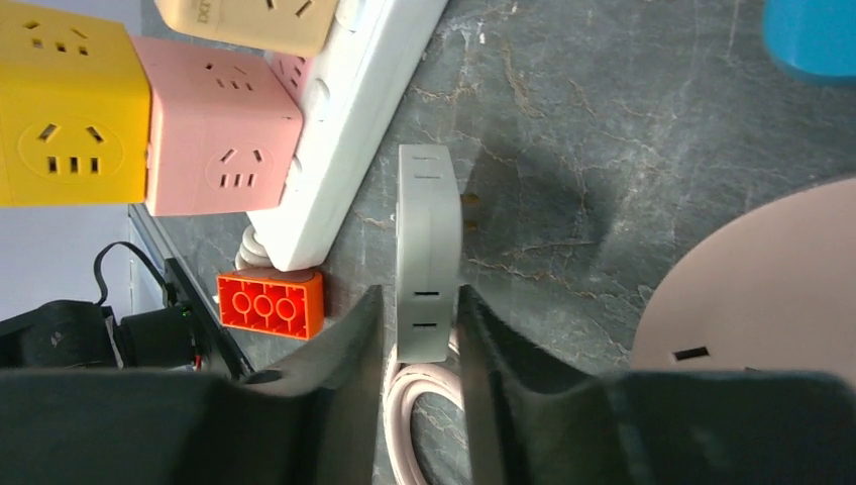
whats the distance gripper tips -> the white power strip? Looks like 3.5 inches.
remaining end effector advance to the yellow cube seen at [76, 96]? 2.2 inches along the approach axis.
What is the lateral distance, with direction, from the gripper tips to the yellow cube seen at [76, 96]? Probably 4.8 inches to the left.
